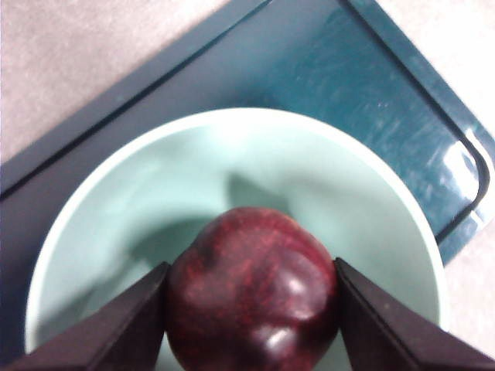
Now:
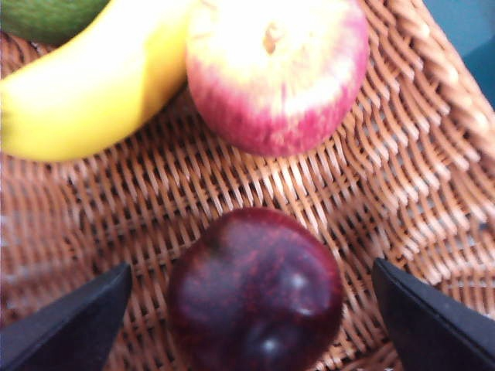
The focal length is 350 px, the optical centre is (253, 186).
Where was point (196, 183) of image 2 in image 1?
out of view
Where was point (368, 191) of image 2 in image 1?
out of view
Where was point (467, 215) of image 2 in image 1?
out of view
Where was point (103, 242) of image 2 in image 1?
out of view
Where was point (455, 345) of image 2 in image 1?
on the gripper
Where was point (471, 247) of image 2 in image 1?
out of view
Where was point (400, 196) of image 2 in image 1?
out of view
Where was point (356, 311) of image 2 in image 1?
out of view
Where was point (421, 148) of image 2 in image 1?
out of view
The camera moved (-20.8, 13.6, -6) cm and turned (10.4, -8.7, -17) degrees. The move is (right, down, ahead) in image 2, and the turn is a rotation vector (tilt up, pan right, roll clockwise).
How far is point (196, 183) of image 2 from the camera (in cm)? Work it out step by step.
Same point in image 1: out of view, so can't triangulate
Depth by eye ~ 17.2 cm
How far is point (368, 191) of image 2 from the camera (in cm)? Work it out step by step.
Same point in image 1: out of view, so can't triangulate
Depth by eye ~ 17.2 cm
